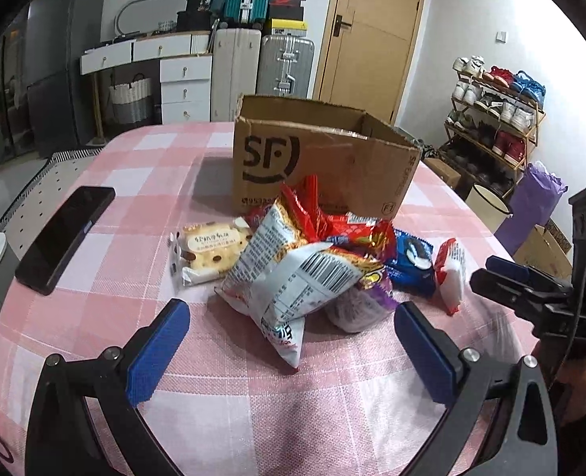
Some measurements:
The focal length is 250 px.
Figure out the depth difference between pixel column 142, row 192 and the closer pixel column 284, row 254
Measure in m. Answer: 0.142m
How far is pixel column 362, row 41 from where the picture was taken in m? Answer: 1.614m
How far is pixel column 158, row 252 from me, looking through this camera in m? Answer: 0.209m
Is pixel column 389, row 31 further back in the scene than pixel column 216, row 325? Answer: Yes
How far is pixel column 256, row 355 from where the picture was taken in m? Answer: 0.159m
